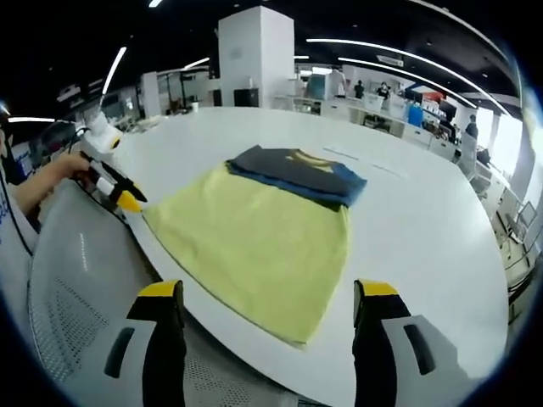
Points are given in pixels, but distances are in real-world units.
Report the point-to-point distance between the spot at (160, 136) and the spot at (222, 161).
~24 inches
Distance of the spot at (146, 162) from the lens?
~21 inches
The spot at (222, 161) — depth?
~19 inches
How much more distant from the viewpoint is the spot at (275, 103) than the spot at (372, 263)?
~102 inches
How far from the spot at (275, 103) is the spot at (236, 126)?
~97 inches
Is the spot at (236, 126) more remote from the camera than the spot at (333, 91)?
No
Please tell me the depth of the spot at (160, 136) as seen from the camera.
~32 inches
